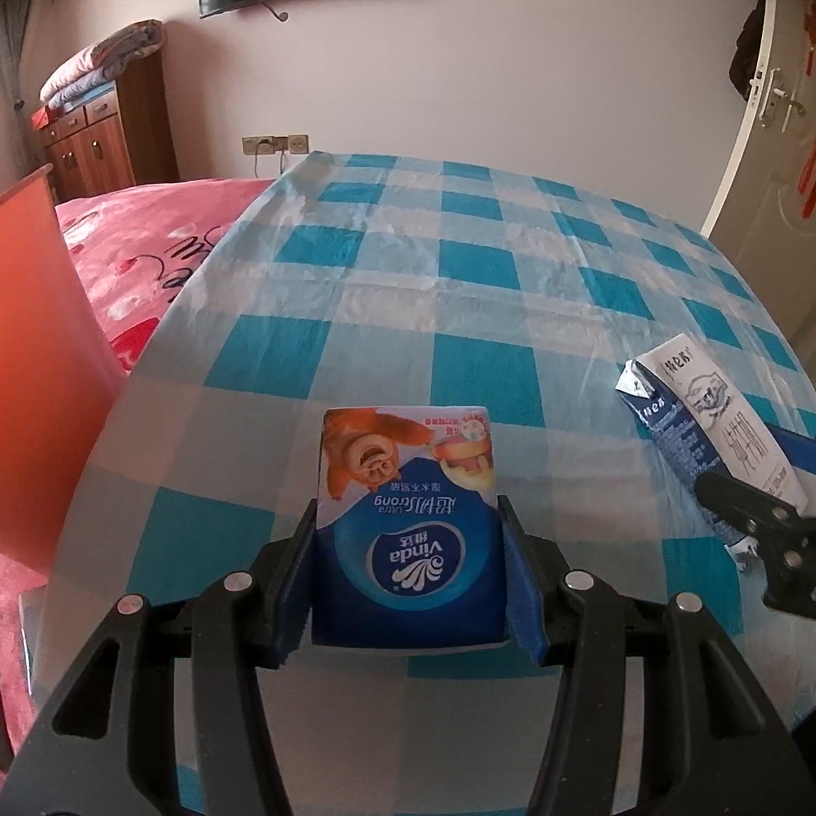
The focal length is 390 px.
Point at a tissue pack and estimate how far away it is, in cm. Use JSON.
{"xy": [409, 568], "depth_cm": 9.3}
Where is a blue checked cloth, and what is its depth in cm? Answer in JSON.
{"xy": [371, 279], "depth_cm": 23.2}
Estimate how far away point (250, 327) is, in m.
0.20
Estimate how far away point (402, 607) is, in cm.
8.9
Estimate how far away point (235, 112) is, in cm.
118.5
